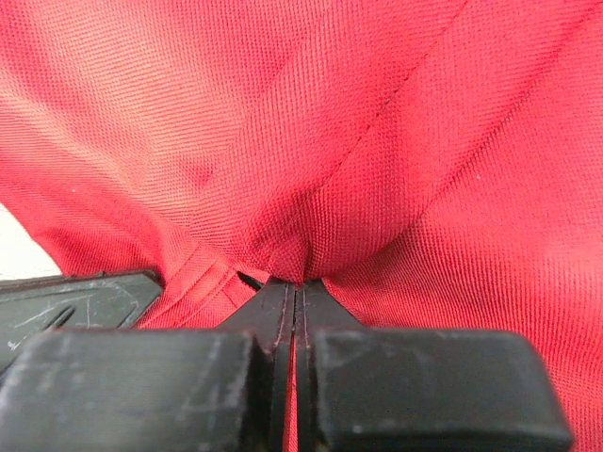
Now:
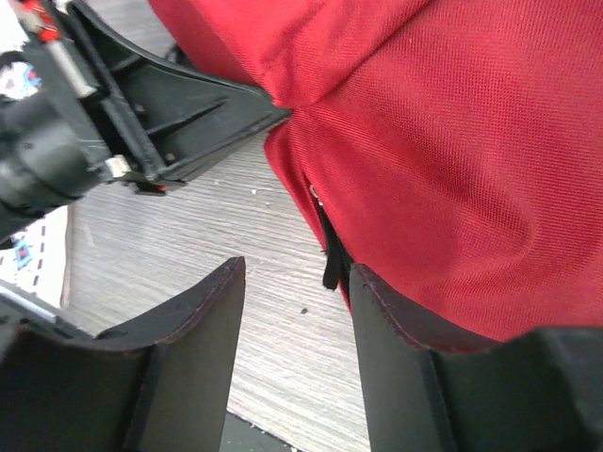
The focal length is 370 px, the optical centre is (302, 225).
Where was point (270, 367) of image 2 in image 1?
out of view
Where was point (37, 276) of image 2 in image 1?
out of view
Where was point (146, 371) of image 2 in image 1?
on the gripper
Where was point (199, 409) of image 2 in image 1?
on the gripper
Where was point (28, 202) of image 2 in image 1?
out of view
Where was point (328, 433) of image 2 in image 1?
out of view
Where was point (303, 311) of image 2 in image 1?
out of view
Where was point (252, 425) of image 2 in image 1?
out of view
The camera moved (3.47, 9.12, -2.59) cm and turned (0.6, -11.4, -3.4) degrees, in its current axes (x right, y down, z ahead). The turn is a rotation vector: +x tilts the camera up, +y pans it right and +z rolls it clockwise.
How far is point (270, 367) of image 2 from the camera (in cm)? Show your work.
Same point in image 1: out of view, so can't triangulate
Depth ≈ 26.4 cm
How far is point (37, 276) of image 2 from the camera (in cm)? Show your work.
Same point in image 1: out of view, so can't triangulate
Depth ≈ 39.6 cm
